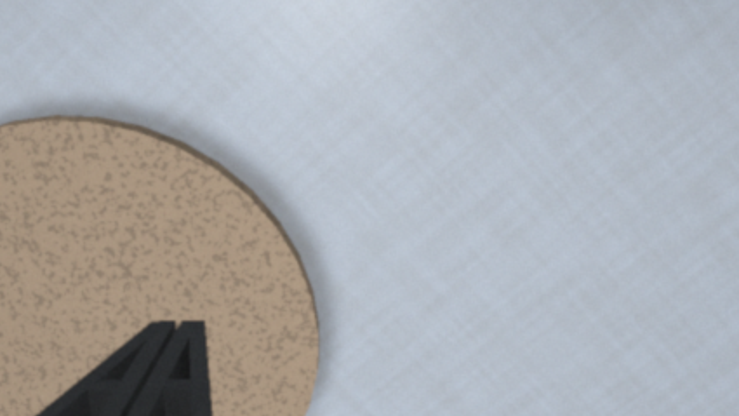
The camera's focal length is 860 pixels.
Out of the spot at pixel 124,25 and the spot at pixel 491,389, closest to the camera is the spot at pixel 124,25.
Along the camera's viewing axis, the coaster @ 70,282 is 17 cm out.
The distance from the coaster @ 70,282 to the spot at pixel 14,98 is 4 cm.
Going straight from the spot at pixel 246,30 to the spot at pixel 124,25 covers 2 cm.
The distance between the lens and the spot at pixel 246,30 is 15 cm.
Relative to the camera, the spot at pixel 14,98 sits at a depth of 16 cm.
